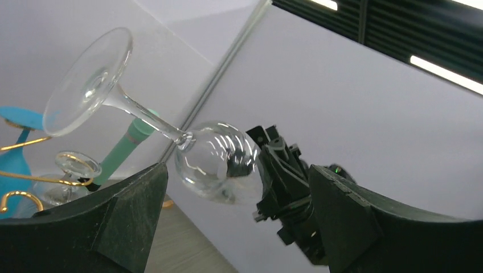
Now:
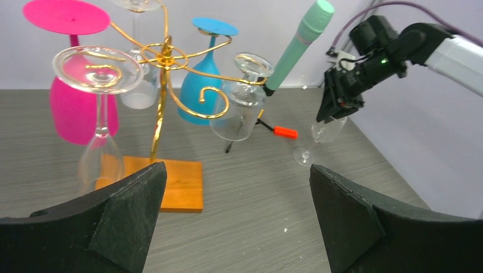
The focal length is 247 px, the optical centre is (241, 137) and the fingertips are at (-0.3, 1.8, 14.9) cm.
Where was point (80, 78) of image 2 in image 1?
out of view
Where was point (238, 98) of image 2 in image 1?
[55, 199]
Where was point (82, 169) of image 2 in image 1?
out of view
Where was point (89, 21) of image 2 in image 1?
out of view
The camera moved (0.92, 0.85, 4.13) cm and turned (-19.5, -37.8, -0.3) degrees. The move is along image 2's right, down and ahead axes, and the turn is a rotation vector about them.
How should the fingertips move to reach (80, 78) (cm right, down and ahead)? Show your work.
In image 1: out of view, so can't triangulate
Depth ≈ 20.3 cm
Right of the camera ≈ -13.4 cm
Down from the camera ≈ -4.9 cm
Offset = (right, down, depth) − fingertips = (-13.4, -4.9, 20.3) − (-0.3, 1.8, 14.9) = (-13.1, -6.7, 5.4) cm
Between the fingers? no
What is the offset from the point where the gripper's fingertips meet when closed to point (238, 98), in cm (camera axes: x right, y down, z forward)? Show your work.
In image 1: (55, 199)
Lens distortion: small
Without the rotation = (55, 199) rotated by (19.5, 37.8, 0.3) degrees = (247, 107)
Parallax in x = 247 − 238 = 9 px, too small to triangulate
Depth ≈ 32.4 cm
Right of the camera = (x − centre x) × depth ÷ focal length = (238 − 241) × 32.4 ÷ 247 = -0.4 cm
Down from the camera = (y − centre y) × depth ÷ focal length = (98 − 137) × 32.4 ÷ 247 = -5.1 cm
Offset = (right, down, depth) − fingertips = (-0.4, -5.1, 32.4) − (-0.3, 1.8, 14.9) = (-0.1, -6.9, 17.5) cm
Between the fingers? no
